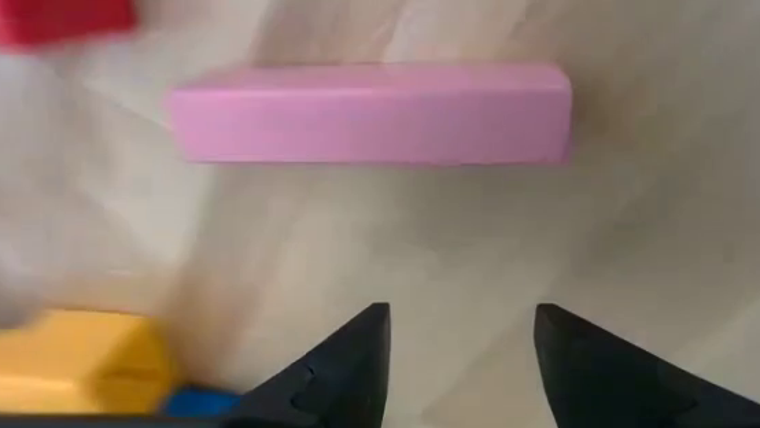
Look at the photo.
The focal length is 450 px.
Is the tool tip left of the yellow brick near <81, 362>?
no
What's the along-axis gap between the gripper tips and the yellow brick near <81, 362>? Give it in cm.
1.4 cm
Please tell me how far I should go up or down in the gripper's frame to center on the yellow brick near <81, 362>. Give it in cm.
down 2.0 cm
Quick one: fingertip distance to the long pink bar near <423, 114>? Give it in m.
0.054 m
